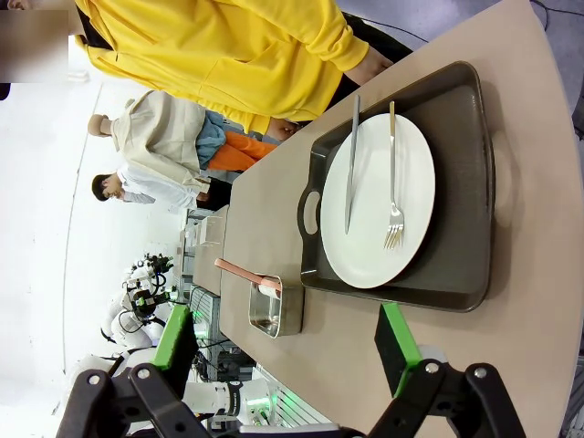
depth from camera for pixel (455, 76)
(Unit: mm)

Roughly 357 mm

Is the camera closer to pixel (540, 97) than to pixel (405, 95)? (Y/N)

Y

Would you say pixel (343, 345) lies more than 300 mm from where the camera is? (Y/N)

Y

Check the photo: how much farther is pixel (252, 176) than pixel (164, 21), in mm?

Roughly 593 mm

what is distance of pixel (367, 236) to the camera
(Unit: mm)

Roughly 486 mm

